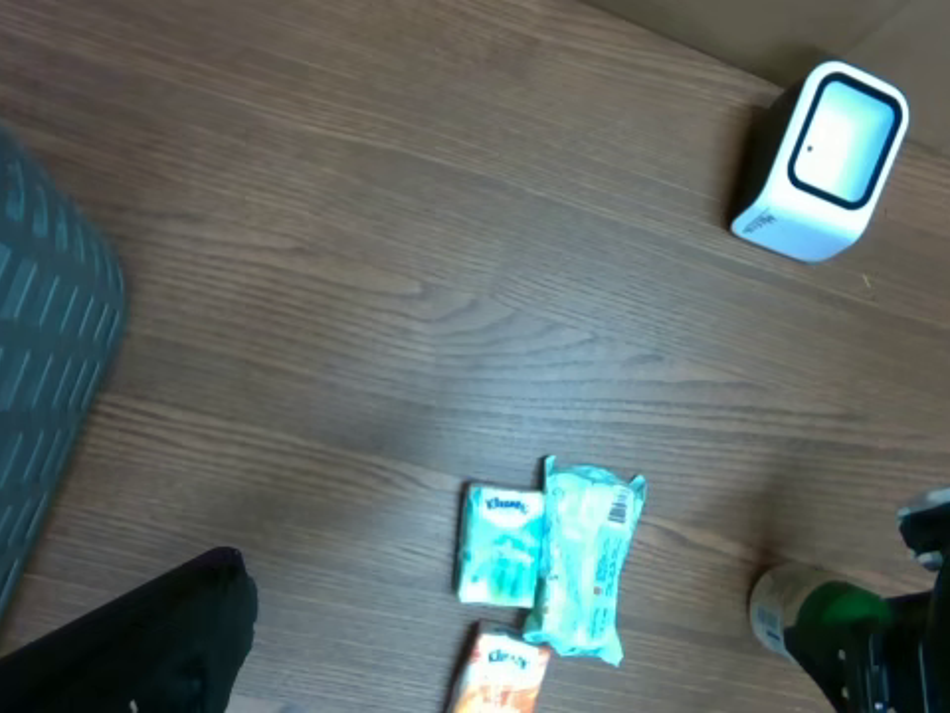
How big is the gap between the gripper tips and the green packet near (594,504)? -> 356 mm
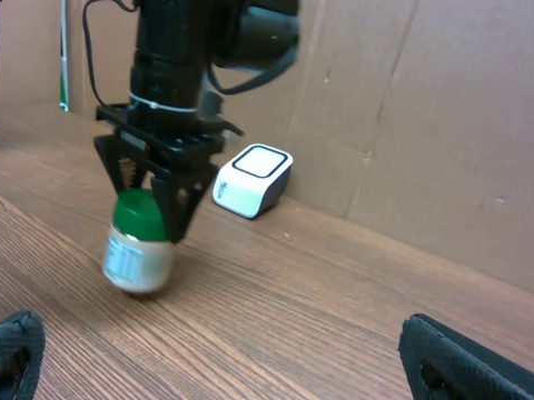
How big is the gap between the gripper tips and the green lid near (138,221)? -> 237 mm
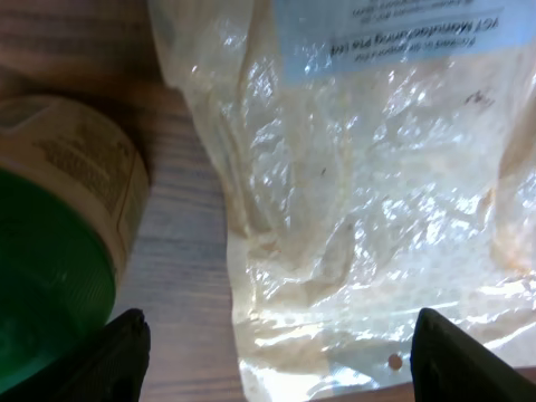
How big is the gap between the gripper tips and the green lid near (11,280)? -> 58 mm
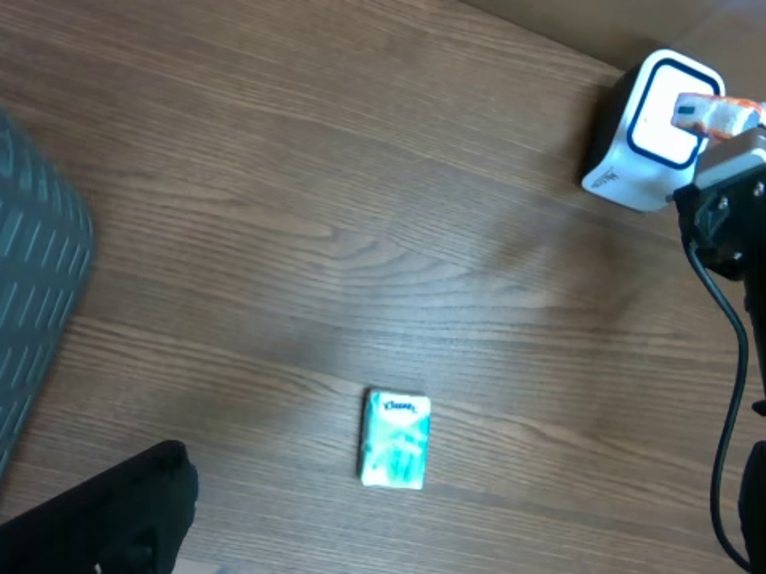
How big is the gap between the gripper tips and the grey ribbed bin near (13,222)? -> 265 mm
